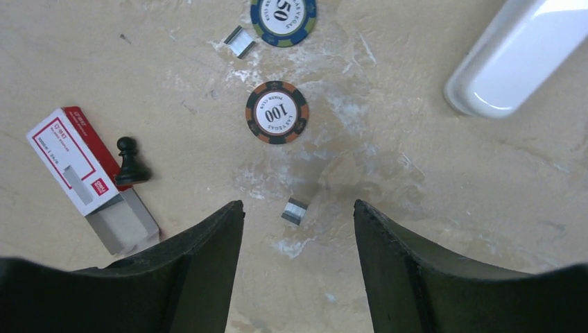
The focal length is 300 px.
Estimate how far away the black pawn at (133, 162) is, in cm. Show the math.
Actual size ~ 3.3 cm
Edges: (133, 138), (133, 184)
Size in pixels = 184 - 138 = 46 px
Distance from the camera = focal length * actual size / size in pixels = 300 * 3.3 / 46 = 21.5 cm
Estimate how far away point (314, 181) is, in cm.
19.9
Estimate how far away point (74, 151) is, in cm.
20.0
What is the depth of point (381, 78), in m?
0.181
